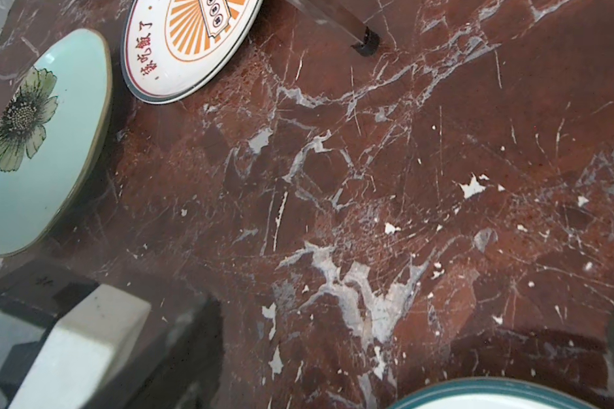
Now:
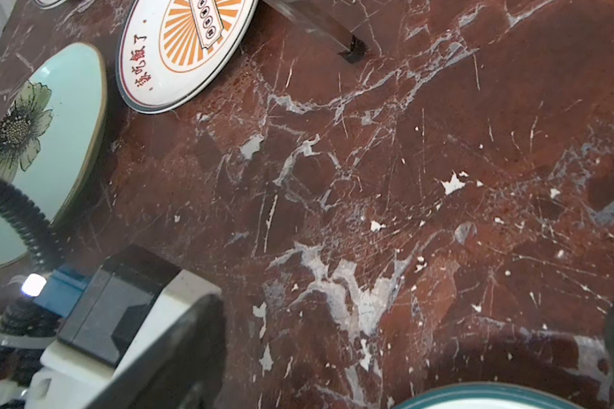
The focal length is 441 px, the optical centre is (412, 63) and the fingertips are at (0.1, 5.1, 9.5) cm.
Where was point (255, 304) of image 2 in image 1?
[264, 304]
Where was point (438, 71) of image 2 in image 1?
[457, 67]
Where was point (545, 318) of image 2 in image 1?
[571, 334]
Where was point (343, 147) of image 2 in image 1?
[355, 144]
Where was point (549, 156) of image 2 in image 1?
[577, 161]
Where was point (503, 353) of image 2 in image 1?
[526, 369]
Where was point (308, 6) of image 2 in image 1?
out of view
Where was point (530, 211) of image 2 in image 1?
[555, 219]
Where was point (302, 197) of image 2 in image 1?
[313, 195]
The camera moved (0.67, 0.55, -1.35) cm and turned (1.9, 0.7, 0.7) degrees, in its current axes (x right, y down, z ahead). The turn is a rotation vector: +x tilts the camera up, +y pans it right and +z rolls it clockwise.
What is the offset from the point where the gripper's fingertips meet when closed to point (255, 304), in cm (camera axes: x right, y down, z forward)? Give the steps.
In image 1: (264, 304)
Lens distortion: small
Corrected for the turn = (264, 304) rotated by (-1.9, -0.7, -0.7) degrees = (258, 326)
Shift in y = 326 - 304 = 22 px
Pixels from centre = 326 - 63 = 263 px
Depth = (focal length × move down - pixels from centre × move ahead) / shift = (441 × 0.55 - 263 × (-1.35)) / 22 = (242.55 - (-355.05)) / 22 = 597.6 / 22 = 27.2 cm
Right of the camera ≈ -9.7 cm
Down from the camera ≈ 13.9 cm
From the fingertips = (right, down, depth) - fingertips = (-9.7, 13.9, 27.2) - (0.1, 5.1, 9.5) = (-9.8, 8.8, 17.7) cm
If I closed now, would that point be between the fingertips? no
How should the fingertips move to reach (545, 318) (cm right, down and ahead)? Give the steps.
In image 1: (571, 334)
Lens distortion: small
Corrected for the turn = (571, 334) rotated by (-1.9, -0.7, -0.7) degrees = (572, 351)
Shift in y = 351 - 318 = 33 px
Pixels from centre = 351 - 63 = 288 px
Depth = (focal length × move down - pixels from centre × move ahead) / shift = (441 × 0.55 - 288 × (-1.35)) / 33 = (242.55 - (-388.8)) / 33 = 631.35 / 33 = 19.1 cm
Right of the camera ≈ 5.8 cm
Down from the camera ≈ 10.3 cm
From the fingertips = (right, down, depth) - fingertips = (5.8, 10.3, 19.1) - (0.1, 5.1, 9.5) = (5.7, 5.2, 9.6) cm
If I closed now, would that point be between the fingertips? no
